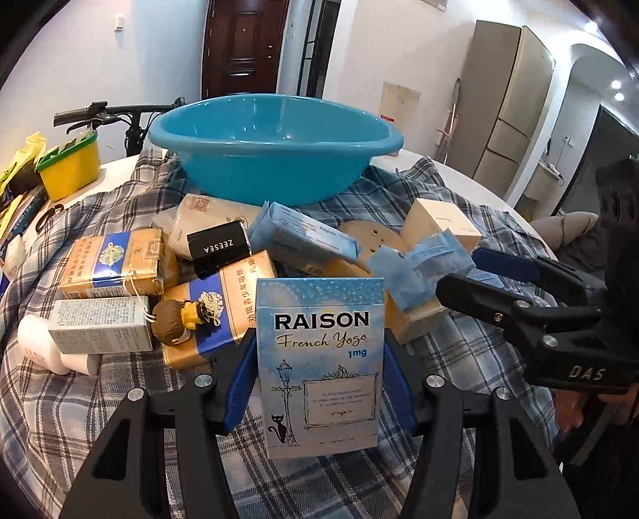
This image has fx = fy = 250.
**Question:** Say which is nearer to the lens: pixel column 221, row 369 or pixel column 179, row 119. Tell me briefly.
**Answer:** Pixel column 221, row 369, I think.

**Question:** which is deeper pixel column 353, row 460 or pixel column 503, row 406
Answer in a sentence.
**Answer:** Pixel column 353, row 460 is further away.

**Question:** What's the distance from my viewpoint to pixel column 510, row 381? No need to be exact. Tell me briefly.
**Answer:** 159 millimeters or so.

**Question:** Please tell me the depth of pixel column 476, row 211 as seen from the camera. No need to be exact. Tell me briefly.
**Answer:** Roughly 339 millimeters from the viewpoint.

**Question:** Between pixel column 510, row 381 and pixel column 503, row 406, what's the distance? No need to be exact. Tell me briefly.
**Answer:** Approximately 169 millimeters.

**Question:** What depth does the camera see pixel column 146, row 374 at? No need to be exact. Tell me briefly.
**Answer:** Roughly 123 millimeters.

